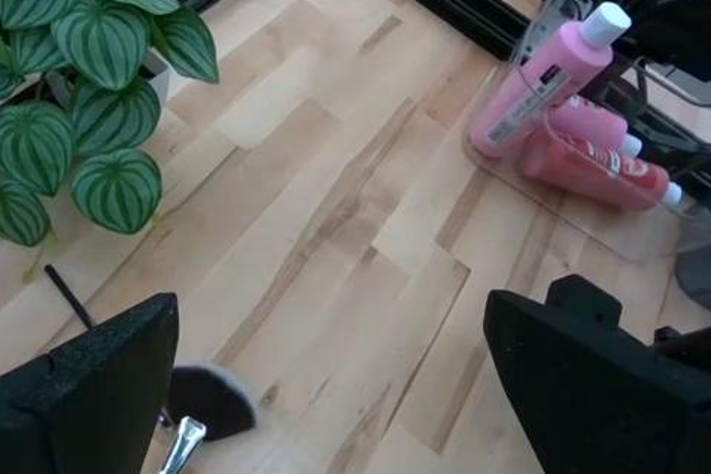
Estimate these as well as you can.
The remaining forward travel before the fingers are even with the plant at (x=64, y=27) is 209mm.
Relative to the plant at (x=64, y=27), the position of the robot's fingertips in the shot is lower.
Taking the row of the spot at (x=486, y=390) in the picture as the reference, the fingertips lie above it.
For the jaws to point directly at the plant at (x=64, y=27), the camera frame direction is up.
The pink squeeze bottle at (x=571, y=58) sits 380mm from the gripper's fingertips.
